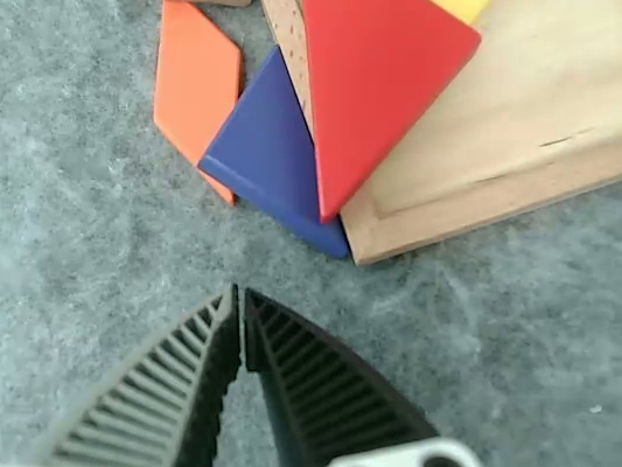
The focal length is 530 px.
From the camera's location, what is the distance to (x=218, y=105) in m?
0.146

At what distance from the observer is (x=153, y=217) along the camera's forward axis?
140mm

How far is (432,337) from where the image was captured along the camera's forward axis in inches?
5.33

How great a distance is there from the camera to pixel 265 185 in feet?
0.436

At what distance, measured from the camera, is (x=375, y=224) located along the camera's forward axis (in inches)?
5.22

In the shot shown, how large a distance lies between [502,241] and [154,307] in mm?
91

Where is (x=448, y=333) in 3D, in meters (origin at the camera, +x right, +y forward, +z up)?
(0.034, 0.136, -0.025)

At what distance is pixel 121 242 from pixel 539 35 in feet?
0.407

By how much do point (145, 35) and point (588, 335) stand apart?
14.3 cm

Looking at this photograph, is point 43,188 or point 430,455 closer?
point 430,455

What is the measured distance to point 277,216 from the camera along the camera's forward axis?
0.440 feet

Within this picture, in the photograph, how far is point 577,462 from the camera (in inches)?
5.26

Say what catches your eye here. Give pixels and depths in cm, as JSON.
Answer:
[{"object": "orange parallelogram", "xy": [195, 83], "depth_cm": 14.7}]

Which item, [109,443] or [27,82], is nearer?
[109,443]

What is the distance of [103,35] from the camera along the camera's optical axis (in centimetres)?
15.1

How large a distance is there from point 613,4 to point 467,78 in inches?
1.76

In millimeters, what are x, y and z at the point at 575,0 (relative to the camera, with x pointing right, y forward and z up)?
(71, 147, 63)
